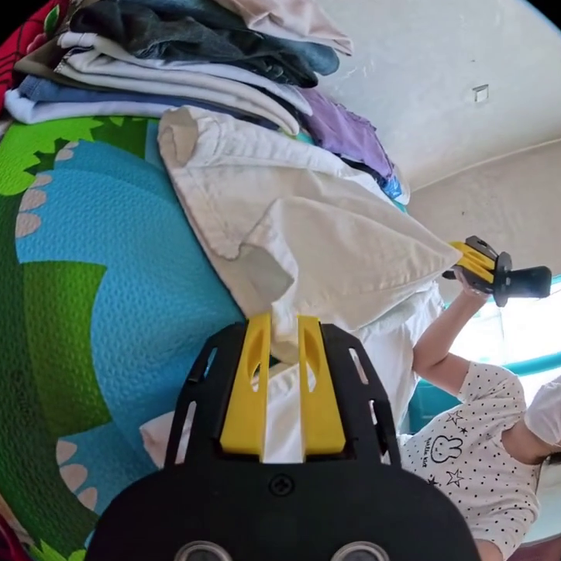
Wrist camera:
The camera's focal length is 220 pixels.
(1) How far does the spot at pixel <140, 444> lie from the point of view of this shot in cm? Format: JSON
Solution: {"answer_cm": 12.4}
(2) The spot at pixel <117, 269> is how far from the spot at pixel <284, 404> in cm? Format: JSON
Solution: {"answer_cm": 20.7}
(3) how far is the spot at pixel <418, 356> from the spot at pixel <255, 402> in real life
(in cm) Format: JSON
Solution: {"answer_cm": 63.4}
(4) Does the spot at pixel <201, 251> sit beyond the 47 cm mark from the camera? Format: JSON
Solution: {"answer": false}
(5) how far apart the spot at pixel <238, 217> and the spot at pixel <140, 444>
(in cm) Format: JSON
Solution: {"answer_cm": 26.8}
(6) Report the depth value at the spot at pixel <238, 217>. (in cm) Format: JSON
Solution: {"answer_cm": 27.6}
